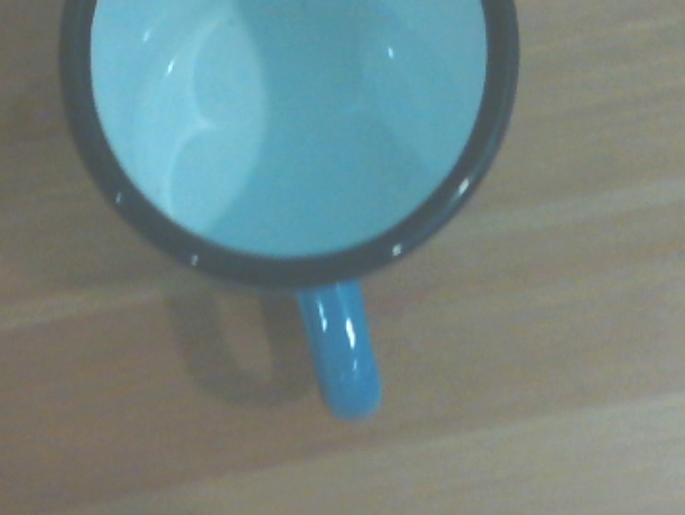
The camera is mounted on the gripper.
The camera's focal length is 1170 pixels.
Determine the distance from the point at x=480, y=266 to the mug seen at x=291, y=53.
7.4 cm.
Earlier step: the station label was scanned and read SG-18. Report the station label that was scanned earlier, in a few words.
The label was SG-18.
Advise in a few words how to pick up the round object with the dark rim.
Grip its handle and keep it level.
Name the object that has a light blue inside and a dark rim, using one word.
Mug
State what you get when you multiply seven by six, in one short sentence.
Seven times six is forty-two.
Find the distance between the mug seen at x=291, y=53 and the camera.
29.9 cm.
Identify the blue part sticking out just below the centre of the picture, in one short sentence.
It is the handle of a mug.
